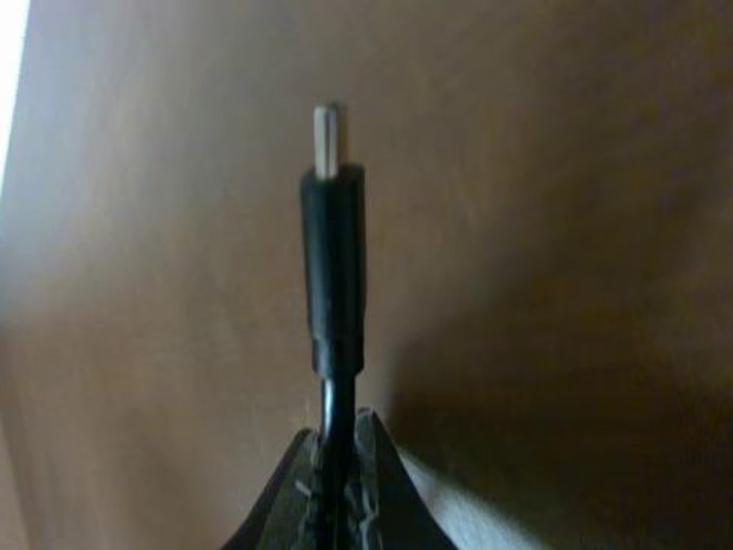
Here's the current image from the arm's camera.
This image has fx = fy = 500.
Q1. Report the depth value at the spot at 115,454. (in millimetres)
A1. Roughly 277 millimetres.

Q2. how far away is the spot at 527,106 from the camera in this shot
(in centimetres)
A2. About 6.9 centimetres from the camera.

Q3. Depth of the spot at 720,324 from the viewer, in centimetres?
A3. I'd estimate 5.8 centimetres.

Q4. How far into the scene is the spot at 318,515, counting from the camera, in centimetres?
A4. 6.3 centimetres.

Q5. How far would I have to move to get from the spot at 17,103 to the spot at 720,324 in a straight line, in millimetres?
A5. Just about 416 millimetres.

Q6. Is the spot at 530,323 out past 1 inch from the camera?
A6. yes

